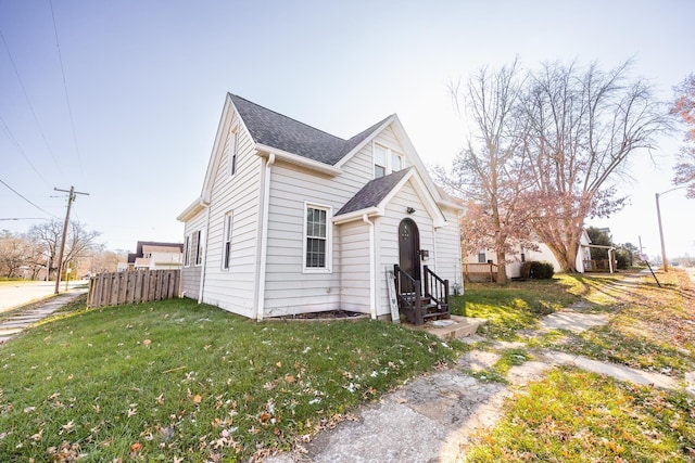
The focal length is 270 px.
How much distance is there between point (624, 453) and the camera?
2322mm

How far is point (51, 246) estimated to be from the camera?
4184cm

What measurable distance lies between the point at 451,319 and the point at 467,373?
293 cm

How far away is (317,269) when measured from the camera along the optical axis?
7.22m

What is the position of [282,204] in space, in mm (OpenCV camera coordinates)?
(-1620, -681, 6852)

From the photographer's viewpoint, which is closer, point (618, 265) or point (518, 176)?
point (518, 176)

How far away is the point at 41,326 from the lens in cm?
725

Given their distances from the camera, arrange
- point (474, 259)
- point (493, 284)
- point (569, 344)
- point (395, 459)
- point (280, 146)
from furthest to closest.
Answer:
point (474, 259)
point (493, 284)
point (280, 146)
point (569, 344)
point (395, 459)

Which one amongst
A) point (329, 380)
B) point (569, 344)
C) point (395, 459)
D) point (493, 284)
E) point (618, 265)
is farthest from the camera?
point (618, 265)

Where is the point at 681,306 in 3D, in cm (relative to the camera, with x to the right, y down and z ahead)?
(1034, 232, 846)

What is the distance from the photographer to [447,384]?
385 centimetres

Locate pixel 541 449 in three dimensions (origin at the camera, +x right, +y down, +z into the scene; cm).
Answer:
(170, 192, 240)

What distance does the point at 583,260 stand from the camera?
91.1 feet

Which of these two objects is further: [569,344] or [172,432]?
[569,344]

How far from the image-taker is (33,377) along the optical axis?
3.67m

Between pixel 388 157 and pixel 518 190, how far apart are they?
31.2 ft

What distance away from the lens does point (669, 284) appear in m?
13.3

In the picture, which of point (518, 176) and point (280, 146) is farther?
point (518, 176)

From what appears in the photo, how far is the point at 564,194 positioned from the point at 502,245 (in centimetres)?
563

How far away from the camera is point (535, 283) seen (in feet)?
50.9

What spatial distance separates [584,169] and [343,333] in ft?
76.9

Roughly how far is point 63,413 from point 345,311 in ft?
17.5

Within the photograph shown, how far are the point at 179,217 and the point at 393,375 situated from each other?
1336 cm
